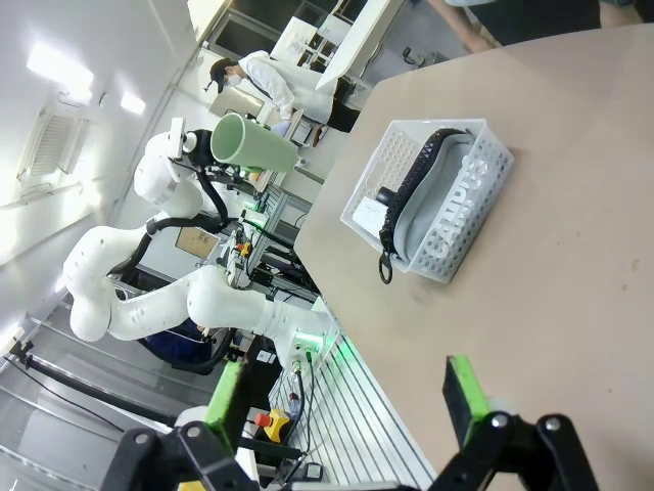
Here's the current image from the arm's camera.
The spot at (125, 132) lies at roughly 387.1 cm from the camera.
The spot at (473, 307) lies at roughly 41.1 cm from the camera.
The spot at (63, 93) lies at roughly 208.1 cm from the camera.
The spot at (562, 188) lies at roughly 34.9 cm from the camera.
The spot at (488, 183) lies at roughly 43.5 cm from the camera.
